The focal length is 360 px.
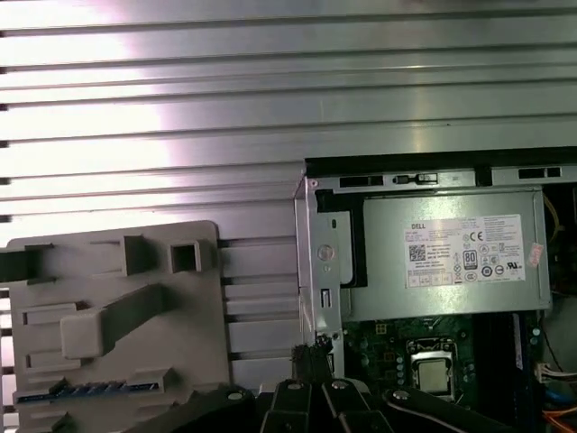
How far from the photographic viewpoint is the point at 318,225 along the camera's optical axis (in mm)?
210

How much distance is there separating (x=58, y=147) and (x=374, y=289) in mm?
358

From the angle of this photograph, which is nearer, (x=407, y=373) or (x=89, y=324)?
(x=89, y=324)

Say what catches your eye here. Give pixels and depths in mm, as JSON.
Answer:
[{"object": "grey fixture", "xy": [108, 270], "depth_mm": 367}]

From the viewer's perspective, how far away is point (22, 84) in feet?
1.245

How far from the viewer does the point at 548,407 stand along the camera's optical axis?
34.3 centimetres

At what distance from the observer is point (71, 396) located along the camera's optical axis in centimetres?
34.2

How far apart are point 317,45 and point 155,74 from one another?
6.99 inches

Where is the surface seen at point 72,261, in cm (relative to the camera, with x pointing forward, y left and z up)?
(36.7, 22.2, -4.1)

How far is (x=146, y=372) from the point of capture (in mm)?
360

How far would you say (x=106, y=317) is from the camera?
0.788 feet

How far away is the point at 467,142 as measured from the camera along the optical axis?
15.27 inches

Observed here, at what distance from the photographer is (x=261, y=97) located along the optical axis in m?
0.382

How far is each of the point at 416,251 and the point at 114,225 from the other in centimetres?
30.4

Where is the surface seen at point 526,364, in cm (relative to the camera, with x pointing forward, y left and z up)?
(33.9, -23.0, -13.8)

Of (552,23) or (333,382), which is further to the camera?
(552,23)

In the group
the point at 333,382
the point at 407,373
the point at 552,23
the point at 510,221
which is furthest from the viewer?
the point at 552,23

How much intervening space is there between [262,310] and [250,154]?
0.165 meters
